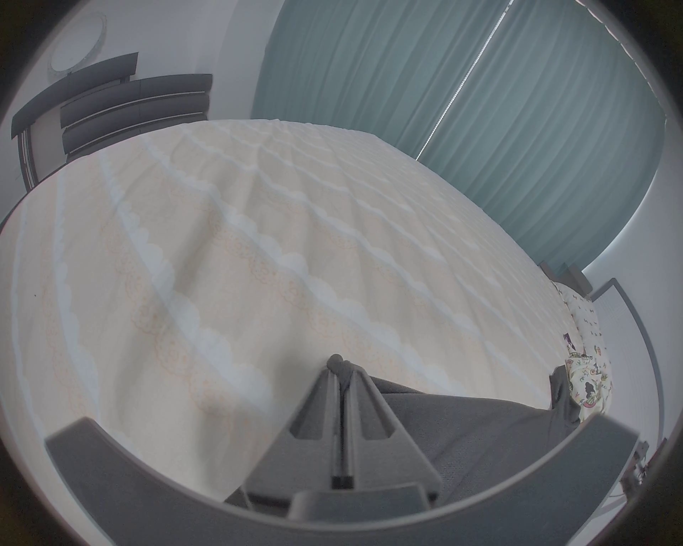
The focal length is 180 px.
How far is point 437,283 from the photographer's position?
0.638ft

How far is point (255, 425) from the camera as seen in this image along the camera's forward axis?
7.0 cm

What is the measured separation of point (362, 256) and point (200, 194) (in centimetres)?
16.9

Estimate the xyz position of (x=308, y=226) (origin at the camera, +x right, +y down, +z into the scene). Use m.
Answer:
(-0.030, -0.044, 0.169)

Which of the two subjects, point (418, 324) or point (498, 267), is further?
point (498, 267)

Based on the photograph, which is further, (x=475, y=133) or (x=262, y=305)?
(x=475, y=133)

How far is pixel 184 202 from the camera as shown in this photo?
13.1cm

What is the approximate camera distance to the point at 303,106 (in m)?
1.241

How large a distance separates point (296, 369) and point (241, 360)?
3.1cm

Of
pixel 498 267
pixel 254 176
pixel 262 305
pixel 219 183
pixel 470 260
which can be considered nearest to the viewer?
pixel 262 305

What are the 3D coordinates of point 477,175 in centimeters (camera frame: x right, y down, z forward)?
(93.3, -66.5, 97.9)

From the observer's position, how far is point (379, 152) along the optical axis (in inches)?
22.90

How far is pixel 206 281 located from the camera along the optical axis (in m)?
0.103

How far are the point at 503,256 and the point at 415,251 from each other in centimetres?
45.5

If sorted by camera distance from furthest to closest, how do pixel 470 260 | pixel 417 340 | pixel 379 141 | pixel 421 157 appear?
1. pixel 421 157
2. pixel 379 141
3. pixel 470 260
4. pixel 417 340

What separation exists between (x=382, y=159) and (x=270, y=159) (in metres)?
0.402

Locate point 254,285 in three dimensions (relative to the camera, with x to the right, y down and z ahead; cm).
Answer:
(-5.6, 0.8, 11.5)

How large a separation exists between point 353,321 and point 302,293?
0.041 m

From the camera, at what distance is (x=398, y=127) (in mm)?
1049

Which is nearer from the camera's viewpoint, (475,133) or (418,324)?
(418,324)

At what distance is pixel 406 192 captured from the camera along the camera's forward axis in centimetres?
36.0

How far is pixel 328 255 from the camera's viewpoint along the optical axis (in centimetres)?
15.6

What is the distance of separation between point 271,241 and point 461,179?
1.414 m
